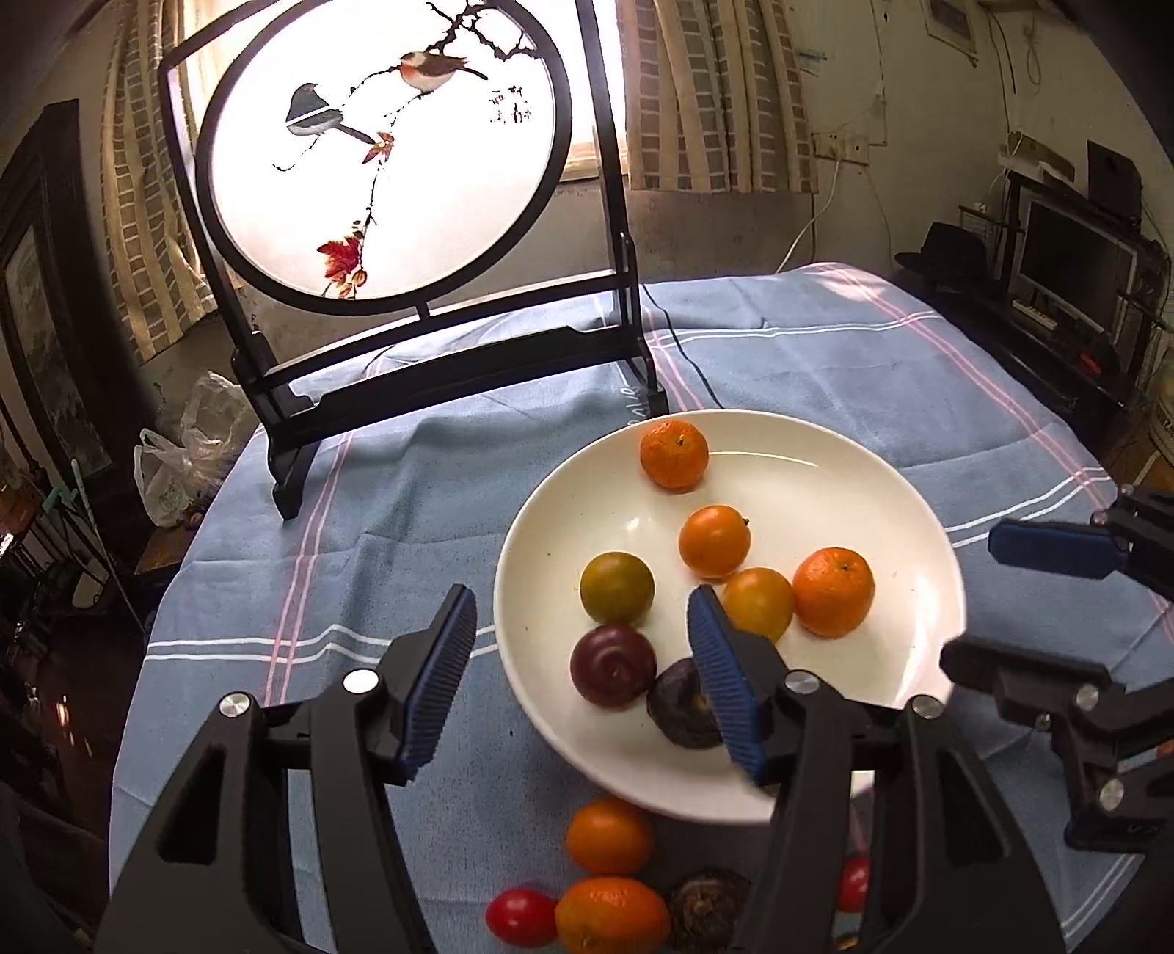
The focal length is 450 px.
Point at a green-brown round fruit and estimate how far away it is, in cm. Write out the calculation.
Pixel: (617, 588)
Endpoints: (580, 587), (654, 587)
Size in the image = 654 - 580 = 74 px
Real size ~ 3.6 cm
Distance from the camera = focal length * real size / size in the image = 450 * 3.6 / 74 = 21.9 cm
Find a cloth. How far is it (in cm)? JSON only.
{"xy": [682, 130], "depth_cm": 66.5}
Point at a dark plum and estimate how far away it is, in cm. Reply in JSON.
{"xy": [613, 660], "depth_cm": 17.6}
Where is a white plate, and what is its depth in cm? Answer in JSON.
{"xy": [805, 485], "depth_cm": 27.2}
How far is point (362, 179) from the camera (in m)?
0.25
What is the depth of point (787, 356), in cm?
41.4
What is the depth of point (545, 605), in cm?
23.0
